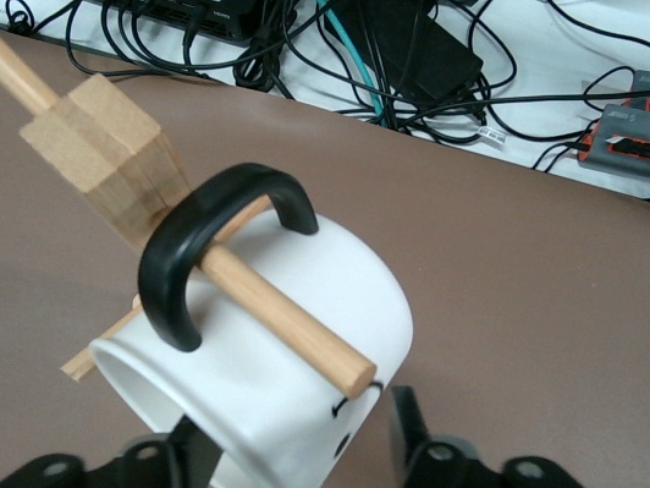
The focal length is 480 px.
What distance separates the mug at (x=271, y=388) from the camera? ~13.9 centimeters
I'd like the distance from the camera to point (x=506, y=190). ~50.0 centimeters
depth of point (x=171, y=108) ~51.7 centimeters
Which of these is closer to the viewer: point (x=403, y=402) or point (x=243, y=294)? Point (x=243, y=294)
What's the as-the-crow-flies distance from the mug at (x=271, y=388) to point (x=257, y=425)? ~1.1 centimeters
